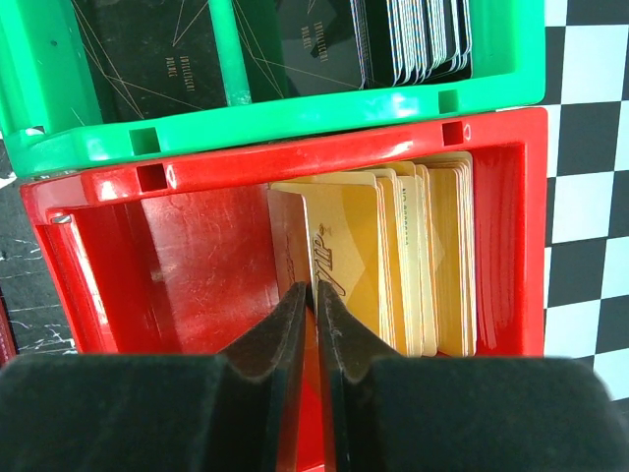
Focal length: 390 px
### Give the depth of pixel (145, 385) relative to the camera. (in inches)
Maybe 1.2 in.

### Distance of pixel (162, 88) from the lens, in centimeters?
That's 16.7 cm.

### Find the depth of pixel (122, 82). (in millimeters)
It's roughly 163 mm from the lens.

